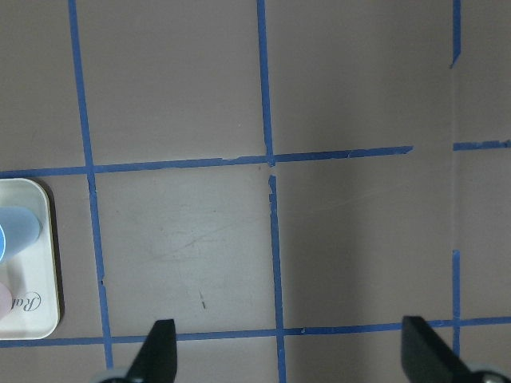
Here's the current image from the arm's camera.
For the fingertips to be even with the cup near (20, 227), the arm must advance 30.9 cm.
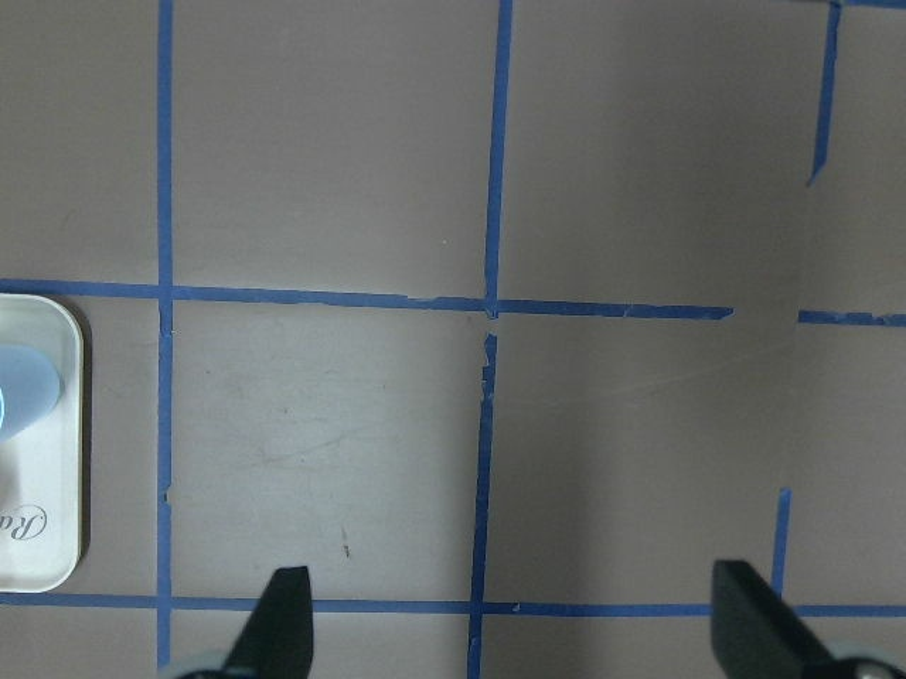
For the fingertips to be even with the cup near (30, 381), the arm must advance 29.9 cm.
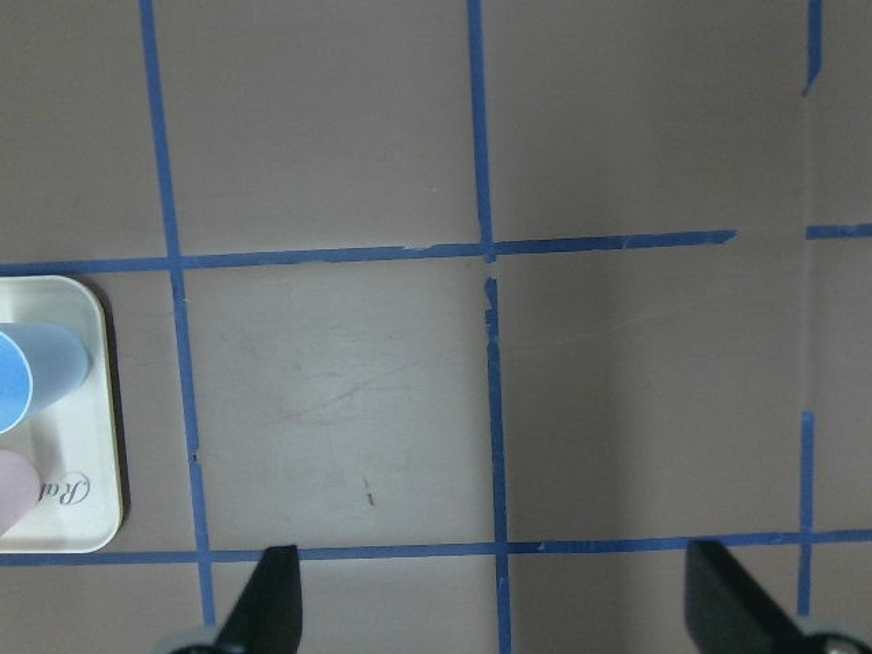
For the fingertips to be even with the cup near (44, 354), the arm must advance 26.7 cm.
